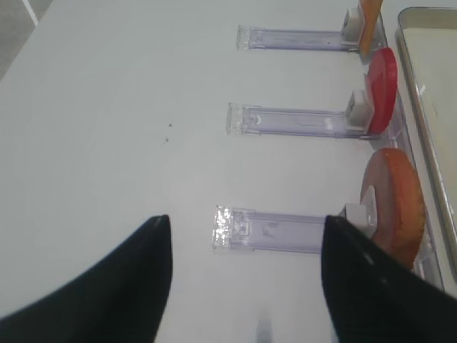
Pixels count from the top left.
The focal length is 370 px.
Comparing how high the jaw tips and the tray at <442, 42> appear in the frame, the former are lower.
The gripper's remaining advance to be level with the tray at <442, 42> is 334 millimeters.
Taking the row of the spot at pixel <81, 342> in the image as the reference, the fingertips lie above it.
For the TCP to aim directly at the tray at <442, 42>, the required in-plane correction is 227 millimeters to the right and 21 millimeters up.
